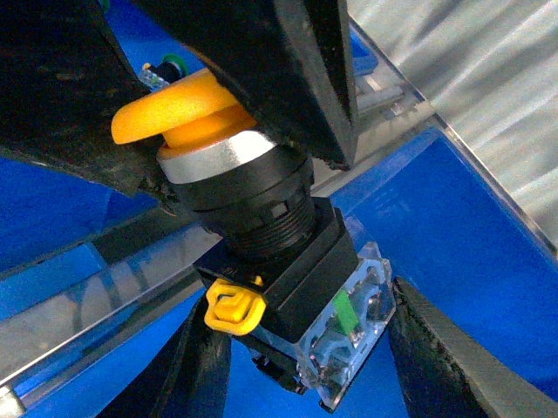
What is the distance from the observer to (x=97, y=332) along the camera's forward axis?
0.830ft

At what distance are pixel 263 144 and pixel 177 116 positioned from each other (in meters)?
0.016

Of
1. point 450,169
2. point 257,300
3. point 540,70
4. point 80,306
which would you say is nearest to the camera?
point 257,300

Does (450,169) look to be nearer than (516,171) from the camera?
Yes

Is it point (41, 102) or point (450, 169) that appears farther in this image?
point (450, 169)

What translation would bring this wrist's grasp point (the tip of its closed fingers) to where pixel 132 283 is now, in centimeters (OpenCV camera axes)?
(-12.9, 3.6, 18.6)

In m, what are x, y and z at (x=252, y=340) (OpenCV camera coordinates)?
(-0.007, 0.032, 0.088)

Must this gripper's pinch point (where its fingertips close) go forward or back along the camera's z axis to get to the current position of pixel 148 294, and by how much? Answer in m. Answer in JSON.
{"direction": "forward", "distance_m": 0.187}

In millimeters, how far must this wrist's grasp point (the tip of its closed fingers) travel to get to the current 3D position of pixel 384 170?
235

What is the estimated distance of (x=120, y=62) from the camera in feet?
0.265

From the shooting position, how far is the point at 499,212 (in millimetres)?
394

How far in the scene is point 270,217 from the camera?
0.229 feet

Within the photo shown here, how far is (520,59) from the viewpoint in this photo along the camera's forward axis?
2.455ft

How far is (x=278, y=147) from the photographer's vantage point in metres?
0.065

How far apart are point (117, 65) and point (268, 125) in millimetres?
44

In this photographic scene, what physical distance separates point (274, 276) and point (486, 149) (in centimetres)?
93.9

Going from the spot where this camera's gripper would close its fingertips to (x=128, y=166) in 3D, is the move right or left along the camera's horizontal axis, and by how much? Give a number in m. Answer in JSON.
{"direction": "left", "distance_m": 0.046}

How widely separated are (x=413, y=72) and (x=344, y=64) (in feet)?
3.052

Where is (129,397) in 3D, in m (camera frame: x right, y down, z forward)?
(-0.027, 0.033, 0.062)

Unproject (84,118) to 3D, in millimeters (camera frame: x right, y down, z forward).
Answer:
(-45, -22, 79)

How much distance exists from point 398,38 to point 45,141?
95.3 centimetres

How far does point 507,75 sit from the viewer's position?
769 millimetres

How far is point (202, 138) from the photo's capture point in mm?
64

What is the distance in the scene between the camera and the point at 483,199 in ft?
1.303

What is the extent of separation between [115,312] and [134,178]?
218 mm

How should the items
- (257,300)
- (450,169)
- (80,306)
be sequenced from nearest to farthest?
(257,300) < (80,306) < (450,169)

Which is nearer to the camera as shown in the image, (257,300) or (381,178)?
(257,300)
